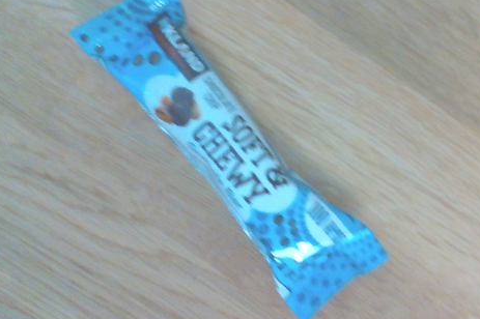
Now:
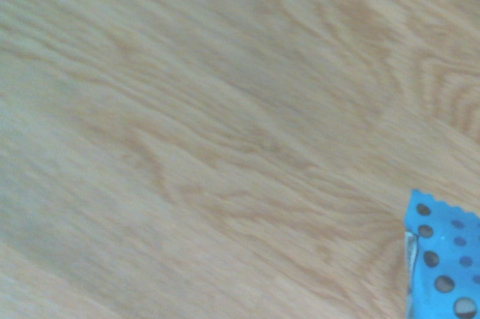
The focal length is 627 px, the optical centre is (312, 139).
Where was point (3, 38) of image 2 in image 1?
out of view
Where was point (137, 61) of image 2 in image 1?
out of view
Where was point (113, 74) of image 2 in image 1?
out of view
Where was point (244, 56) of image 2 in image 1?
out of view
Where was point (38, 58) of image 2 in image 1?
out of view
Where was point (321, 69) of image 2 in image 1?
out of view
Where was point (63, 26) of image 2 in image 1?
out of view
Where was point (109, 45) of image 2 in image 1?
out of view
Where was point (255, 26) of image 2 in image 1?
out of view
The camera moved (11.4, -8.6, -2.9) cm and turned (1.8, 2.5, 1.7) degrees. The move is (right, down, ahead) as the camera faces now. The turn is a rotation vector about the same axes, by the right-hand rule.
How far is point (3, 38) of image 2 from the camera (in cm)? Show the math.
In image 1: out of view, so can't triangulate
Depth ≈ 28.9 cm
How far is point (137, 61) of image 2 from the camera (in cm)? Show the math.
In image 1: out of view, so can't triangulate
Depth ≈ 29.5 cm
